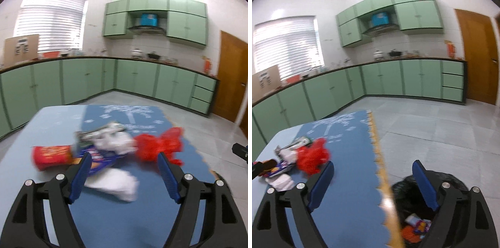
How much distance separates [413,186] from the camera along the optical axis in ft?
1.23

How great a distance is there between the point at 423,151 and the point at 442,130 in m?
0.40

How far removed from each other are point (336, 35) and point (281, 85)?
78.58 inches

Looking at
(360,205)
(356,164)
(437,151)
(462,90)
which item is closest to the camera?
(360,205)

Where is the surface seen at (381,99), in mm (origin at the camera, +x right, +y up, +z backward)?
(106, 517, -2401)

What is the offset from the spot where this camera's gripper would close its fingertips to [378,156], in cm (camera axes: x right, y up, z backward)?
(0.8, -3.6, -14.9)

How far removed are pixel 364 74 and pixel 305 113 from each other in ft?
5.03

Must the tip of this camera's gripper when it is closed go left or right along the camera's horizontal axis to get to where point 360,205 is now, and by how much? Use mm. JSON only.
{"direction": "left", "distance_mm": 24}

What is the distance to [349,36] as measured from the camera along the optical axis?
2187 mm

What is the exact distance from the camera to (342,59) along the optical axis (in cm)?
255.7

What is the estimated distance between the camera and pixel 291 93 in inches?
50.91

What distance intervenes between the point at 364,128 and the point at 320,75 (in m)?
1.71

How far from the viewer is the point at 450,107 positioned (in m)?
1.62

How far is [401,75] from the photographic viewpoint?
2032 mm

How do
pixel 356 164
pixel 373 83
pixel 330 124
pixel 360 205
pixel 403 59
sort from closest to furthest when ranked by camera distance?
pixel 360 205, pixel 356 164, pixel 330 124, pixel 403 59, pixel 373 83

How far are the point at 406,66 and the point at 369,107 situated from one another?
1.03 meters

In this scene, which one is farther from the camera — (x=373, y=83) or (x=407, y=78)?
(x=373, y=83)

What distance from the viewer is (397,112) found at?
66.65 inches

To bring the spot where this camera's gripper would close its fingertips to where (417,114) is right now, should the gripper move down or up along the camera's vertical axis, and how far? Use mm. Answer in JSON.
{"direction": "up", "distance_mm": 171}

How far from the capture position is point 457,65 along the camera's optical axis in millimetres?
1376

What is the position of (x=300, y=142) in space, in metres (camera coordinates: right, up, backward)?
(-0.247, -0.057, -0.325)

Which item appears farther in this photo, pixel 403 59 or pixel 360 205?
pixel 403 59

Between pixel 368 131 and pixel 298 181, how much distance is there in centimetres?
25.8

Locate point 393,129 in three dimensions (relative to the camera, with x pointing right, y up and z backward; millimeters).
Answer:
(198, -61, -1319)

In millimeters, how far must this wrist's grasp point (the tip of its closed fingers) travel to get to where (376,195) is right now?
102

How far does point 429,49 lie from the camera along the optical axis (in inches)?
74.84

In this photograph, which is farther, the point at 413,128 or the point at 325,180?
the point at 413,128
